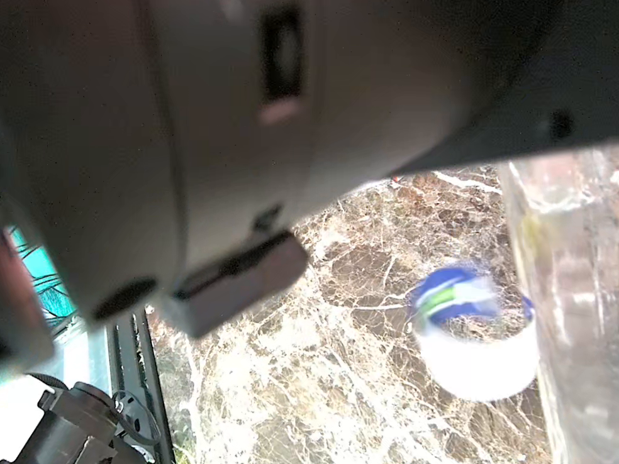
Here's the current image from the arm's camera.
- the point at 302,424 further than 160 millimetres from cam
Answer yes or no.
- yes
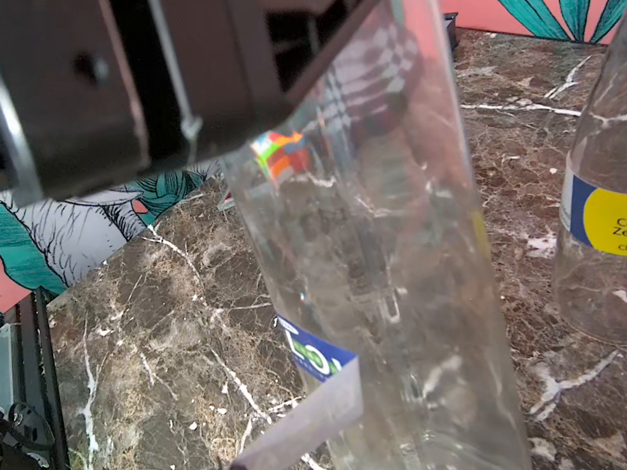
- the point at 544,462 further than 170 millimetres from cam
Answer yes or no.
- yes
